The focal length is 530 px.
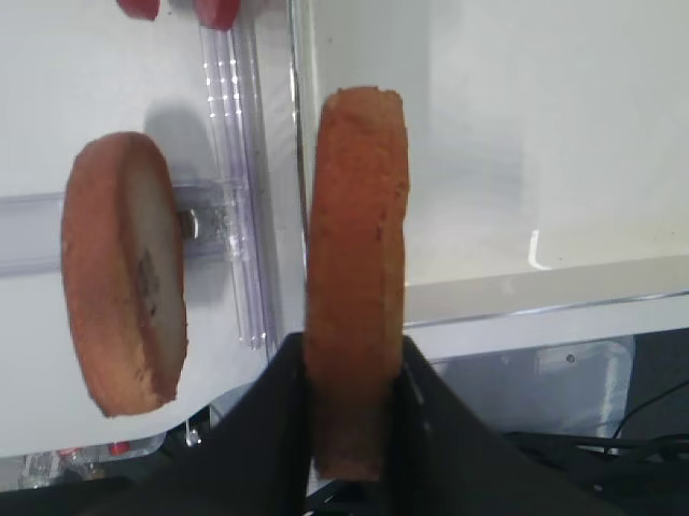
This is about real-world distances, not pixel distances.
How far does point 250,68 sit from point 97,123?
0.219 ft

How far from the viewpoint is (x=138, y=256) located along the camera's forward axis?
155 millimetres

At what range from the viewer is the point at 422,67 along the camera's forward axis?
0.752 ft

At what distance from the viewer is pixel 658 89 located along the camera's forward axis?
246mm

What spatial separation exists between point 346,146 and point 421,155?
0.16m

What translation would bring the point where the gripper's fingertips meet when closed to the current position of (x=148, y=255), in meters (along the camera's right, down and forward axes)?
(-0.063, -0.021, 0.044)

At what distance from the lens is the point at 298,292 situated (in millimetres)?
258

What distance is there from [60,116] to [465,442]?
208mm

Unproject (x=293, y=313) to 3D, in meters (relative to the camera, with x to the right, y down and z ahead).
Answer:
(-0.026, 0.039, 0.261)

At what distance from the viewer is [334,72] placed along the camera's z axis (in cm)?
22.5

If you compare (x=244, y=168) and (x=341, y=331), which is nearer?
(x=341, y=331)

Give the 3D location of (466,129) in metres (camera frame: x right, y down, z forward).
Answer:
(0.055, -0.048, 0.242)

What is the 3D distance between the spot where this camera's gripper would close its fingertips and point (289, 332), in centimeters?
14.7

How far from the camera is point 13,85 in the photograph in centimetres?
20.9

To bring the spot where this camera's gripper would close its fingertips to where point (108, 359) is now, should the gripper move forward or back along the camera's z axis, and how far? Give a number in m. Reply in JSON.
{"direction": "forward", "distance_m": 0.026}

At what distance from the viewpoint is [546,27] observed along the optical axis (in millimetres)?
230

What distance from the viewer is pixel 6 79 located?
208 mm

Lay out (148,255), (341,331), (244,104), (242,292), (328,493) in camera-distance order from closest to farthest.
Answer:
(341,331)
(148,255)
(244,104)
(242,292)
(328,493)

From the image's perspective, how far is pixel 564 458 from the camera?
50.7cm

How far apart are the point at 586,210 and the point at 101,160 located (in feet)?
0.73

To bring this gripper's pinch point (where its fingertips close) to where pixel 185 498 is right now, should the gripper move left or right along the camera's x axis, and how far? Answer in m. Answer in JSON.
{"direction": "left", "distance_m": 0.019}

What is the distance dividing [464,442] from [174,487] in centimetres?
3.9

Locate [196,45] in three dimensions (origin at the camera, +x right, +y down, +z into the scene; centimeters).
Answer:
(-6.0, -7.6, 21.5)

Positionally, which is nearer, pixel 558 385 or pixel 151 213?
pixel 151 213

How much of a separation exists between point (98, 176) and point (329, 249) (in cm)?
9.2

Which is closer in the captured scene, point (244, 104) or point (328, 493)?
point (244, 104)

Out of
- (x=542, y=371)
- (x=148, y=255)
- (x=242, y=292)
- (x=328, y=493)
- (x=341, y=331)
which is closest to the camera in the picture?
(x=341, y=331)
